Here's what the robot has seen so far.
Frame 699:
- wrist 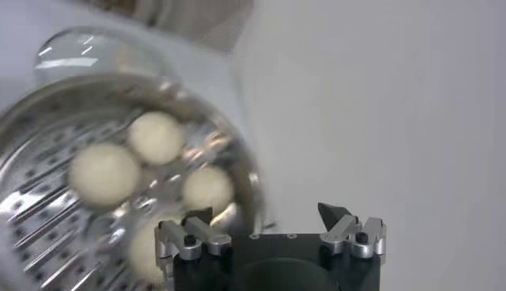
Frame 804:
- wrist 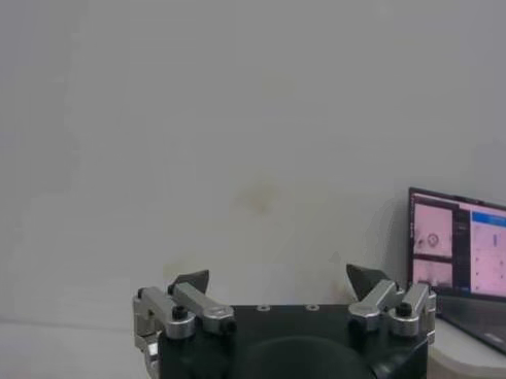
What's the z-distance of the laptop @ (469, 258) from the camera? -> 0.773 m
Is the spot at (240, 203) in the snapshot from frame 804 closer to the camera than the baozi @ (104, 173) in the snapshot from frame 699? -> nope
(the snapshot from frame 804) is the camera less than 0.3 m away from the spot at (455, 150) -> nope
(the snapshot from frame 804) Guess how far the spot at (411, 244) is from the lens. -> 0.747 m
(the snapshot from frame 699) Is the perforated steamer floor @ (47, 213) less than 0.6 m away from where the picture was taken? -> yep
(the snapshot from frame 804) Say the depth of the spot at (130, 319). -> 0.712 m
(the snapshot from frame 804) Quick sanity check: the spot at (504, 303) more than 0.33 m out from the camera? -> yep
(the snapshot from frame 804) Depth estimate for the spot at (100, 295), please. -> 0.704 m
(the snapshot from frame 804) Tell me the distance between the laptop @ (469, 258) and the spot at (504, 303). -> 0.138 m
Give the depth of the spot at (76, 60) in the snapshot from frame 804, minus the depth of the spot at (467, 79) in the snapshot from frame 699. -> 0.309 m
